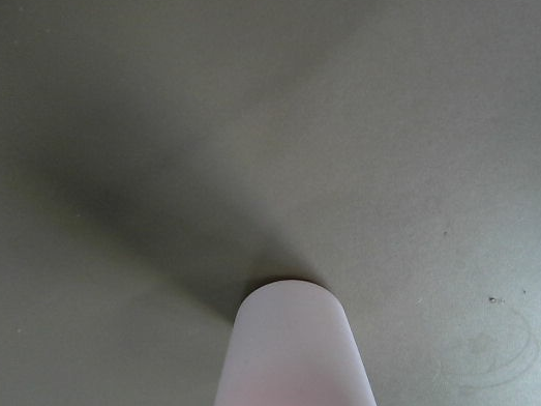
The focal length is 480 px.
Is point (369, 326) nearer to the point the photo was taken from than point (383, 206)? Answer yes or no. No
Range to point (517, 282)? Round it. ~24 cm
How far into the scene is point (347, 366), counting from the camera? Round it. ~19 cm
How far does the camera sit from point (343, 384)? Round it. ~18 cm
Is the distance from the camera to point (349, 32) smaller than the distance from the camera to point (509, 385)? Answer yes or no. Yes
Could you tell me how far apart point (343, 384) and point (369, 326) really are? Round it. ~9 cm
